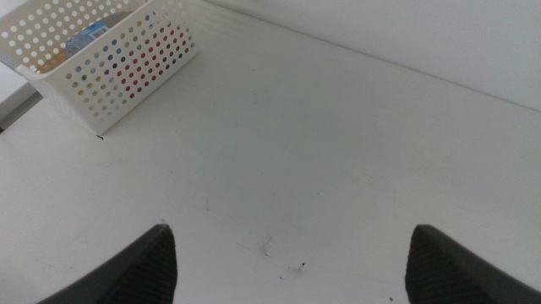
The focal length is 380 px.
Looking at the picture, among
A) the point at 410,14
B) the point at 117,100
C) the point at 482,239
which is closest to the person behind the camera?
the point at 482,239

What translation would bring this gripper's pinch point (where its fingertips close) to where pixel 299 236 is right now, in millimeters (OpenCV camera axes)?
(35, 71, 352)

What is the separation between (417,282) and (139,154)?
0.515 metres

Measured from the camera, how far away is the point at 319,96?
60.7 cm

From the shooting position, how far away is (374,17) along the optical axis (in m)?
0.587

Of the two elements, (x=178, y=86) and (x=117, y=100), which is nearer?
(x=117, y=100)

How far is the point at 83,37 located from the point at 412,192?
524 mm

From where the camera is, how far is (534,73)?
20.11 inches

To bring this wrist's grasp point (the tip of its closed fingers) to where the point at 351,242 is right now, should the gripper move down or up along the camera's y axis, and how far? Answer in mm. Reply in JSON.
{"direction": "down", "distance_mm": 75}

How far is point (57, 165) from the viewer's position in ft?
1.878

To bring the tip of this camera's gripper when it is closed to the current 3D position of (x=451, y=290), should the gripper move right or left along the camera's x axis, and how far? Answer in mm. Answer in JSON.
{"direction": "right", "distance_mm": 37}

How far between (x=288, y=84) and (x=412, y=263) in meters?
0.537

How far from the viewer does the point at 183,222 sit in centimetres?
49.7

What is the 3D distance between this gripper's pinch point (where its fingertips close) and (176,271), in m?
0.036

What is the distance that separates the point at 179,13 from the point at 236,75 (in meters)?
0.132

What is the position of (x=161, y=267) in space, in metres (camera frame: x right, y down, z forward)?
(-0.029, 0.032, 0.107)

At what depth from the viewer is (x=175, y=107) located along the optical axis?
2.035 ft

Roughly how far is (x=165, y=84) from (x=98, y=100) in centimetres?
12.9

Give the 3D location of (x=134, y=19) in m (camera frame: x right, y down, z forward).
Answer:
(-0.183, -0.190, 0.540)

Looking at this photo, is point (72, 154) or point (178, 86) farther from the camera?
point (178, 86)

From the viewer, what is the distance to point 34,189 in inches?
21.64

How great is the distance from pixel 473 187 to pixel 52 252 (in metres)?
0.543

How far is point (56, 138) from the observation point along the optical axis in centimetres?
60.4

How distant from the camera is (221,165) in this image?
545 millimetres

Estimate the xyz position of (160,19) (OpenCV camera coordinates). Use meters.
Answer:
(-0.159, -0.204, 0.581)

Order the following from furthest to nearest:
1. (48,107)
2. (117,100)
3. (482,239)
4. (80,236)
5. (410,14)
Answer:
(48,107)
(117,100)
(410,14)
(80,236)
(482,239)

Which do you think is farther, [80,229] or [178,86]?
[178,86]
